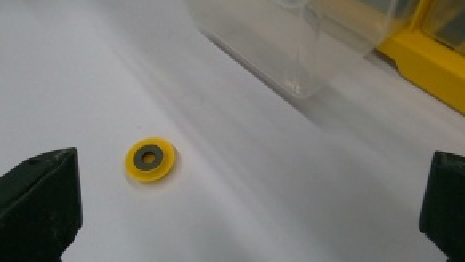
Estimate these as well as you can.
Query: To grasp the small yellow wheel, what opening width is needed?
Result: ~1.1 inches
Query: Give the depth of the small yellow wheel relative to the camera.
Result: ~8.2 inches
